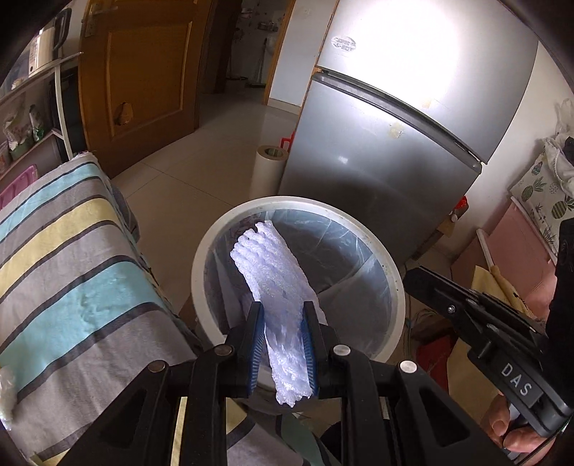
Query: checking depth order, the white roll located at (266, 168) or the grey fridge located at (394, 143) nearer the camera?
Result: grey fridge
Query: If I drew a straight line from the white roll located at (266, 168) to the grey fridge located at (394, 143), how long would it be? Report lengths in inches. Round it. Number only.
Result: 20
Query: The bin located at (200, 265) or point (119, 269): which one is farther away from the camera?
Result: bin located at (200, 265)
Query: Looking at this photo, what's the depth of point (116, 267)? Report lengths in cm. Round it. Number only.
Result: 14
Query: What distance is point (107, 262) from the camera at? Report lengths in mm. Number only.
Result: 135
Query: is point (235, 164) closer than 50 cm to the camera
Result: no
